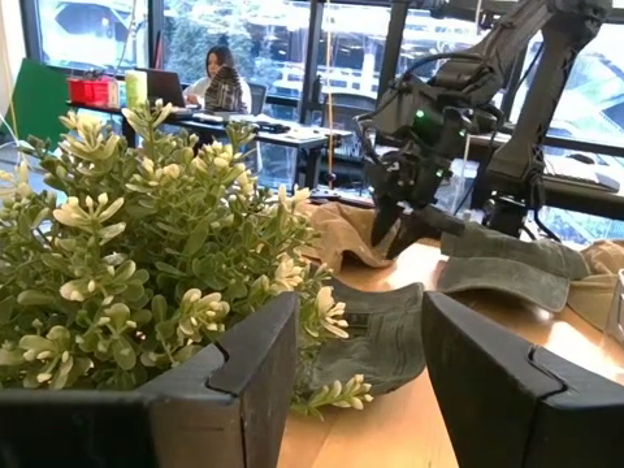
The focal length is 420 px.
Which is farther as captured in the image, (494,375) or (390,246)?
(390,246)

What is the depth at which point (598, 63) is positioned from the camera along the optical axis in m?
3.039

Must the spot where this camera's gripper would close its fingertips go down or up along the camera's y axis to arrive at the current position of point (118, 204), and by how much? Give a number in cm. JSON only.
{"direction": "up", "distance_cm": 2.9}

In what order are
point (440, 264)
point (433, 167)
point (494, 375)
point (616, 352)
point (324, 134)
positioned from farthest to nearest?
1. point (324, 134)
2. point (440, 264)
3. point (433, 167)
4. point (616, 352)
5. point (494, 375)

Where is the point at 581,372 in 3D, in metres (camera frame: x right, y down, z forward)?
(0.042, 0.022, 0.064)

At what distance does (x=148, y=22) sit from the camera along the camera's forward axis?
149.16 inches

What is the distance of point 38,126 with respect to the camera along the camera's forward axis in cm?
348.3

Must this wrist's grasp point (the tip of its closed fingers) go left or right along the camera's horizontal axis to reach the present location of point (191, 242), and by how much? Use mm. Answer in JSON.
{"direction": "left", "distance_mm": 55}

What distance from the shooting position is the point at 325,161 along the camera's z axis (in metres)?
2.536

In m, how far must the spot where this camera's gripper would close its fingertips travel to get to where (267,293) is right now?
0.057

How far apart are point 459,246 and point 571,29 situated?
13.95 inches

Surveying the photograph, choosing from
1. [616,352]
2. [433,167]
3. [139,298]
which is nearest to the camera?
[139,298]

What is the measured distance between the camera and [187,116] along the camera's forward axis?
2383 millimetres

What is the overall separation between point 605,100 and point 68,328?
385.8cm

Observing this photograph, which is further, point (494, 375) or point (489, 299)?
point (489, 299)

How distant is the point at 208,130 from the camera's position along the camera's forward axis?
218.4 cm

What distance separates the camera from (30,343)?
0.401 feet

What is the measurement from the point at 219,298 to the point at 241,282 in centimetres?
2.2

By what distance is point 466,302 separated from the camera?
0.530 m

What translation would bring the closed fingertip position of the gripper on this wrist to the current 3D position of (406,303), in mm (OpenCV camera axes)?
(82, 50, 312)

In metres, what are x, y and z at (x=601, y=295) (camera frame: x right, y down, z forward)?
(0.373, 0.080, 0.527)

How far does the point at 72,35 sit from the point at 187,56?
44.75 inches

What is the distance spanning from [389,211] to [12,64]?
4.565 meters

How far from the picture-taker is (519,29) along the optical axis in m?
0.538

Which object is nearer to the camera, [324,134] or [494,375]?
[494,375]

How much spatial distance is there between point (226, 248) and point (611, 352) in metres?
0.392

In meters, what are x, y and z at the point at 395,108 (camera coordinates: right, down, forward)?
(0.101, -0.151, 0.504)
